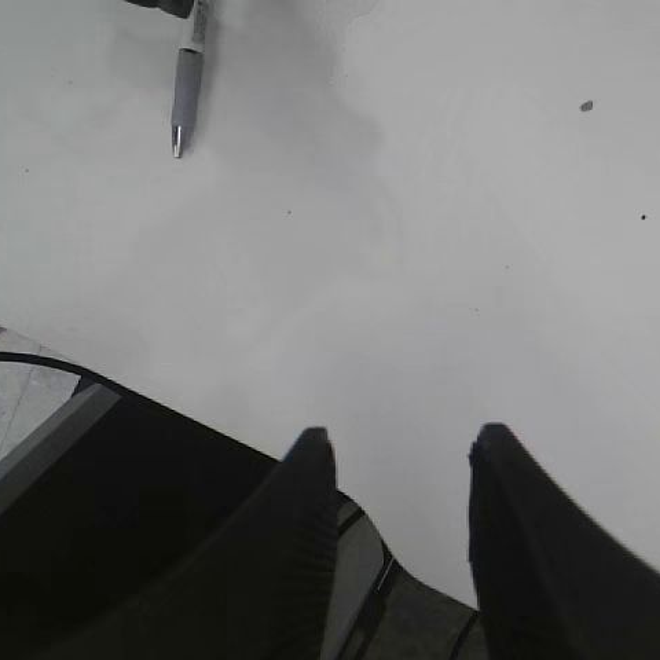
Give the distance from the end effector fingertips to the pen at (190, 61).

It measures 11.8 inches.

